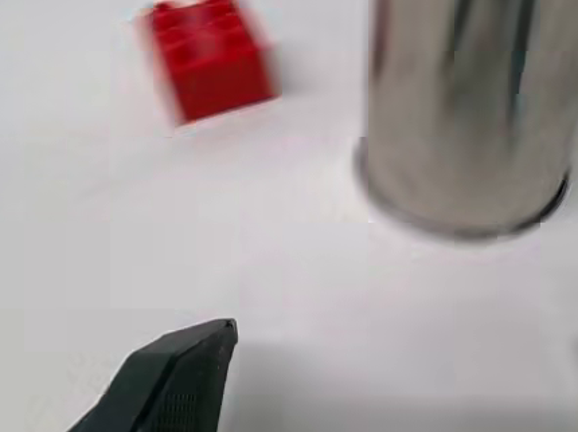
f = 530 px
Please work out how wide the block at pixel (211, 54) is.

1.1 in

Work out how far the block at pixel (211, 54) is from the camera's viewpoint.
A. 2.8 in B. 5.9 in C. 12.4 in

B.

